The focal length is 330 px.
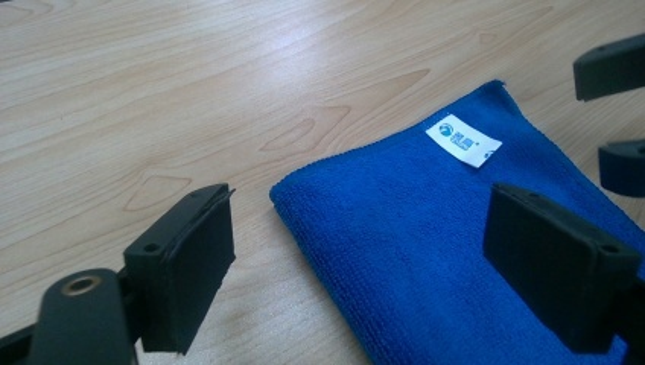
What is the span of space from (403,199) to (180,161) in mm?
111

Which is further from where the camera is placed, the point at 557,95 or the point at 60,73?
the point at 557,95

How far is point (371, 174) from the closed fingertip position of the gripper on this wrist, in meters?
0.050

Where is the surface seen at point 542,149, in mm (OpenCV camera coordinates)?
(118, -18, 177)

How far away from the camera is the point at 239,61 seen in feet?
0.685

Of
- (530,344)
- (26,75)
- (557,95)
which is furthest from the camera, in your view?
(557,95)

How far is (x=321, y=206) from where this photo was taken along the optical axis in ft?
0.454

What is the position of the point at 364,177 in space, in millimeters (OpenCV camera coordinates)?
(19, -3, 156)

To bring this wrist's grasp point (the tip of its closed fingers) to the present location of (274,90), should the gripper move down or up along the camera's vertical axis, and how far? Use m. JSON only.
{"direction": "up", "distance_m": 0.063}

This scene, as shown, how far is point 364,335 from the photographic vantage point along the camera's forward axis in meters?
0.122

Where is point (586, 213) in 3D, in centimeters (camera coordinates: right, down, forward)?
(13.3, 1.6, 16.5)

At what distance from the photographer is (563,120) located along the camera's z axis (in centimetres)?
21.6

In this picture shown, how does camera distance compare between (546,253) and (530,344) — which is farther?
(530,344)

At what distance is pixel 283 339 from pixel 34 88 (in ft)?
0.613

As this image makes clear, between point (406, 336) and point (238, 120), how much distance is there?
13.5 centimetres

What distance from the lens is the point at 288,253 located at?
0.477ft

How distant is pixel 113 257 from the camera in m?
0.135

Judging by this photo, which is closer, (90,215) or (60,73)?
(90,215)

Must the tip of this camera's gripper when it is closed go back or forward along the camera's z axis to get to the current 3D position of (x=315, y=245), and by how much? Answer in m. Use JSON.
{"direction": "forward", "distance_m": 0.019}

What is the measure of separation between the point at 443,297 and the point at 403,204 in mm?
44

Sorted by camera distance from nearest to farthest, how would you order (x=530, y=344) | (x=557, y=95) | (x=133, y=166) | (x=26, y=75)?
(x=530, y=344) → (x=133, y=166) → (x=26, y=75) → (x=557, y=95)

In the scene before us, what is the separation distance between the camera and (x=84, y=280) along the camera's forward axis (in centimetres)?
6.1

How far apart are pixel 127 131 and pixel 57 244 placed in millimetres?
63

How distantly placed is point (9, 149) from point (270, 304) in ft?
0.476

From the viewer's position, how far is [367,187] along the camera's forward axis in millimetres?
153

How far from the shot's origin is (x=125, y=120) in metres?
0.173

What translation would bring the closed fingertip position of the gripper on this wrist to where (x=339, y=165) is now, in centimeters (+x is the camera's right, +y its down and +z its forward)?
(-0.2, -1.6, 4.3)
